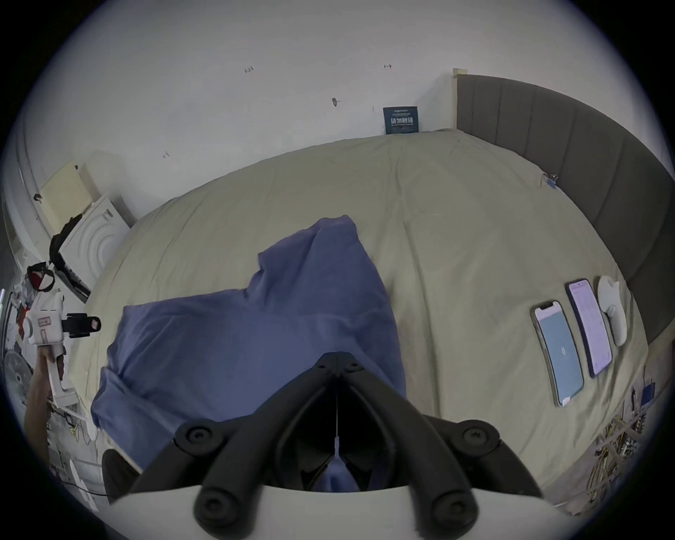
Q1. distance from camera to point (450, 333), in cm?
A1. roughly 20.4 cm

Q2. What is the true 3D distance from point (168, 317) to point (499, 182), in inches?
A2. roughly 29.7 in

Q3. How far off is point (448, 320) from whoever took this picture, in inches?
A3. roughly 8.4 in

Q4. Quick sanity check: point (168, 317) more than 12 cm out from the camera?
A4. yes

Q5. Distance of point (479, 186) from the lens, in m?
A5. roughly 0.360 m

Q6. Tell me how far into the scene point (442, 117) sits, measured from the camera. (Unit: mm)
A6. roughly 752 mm

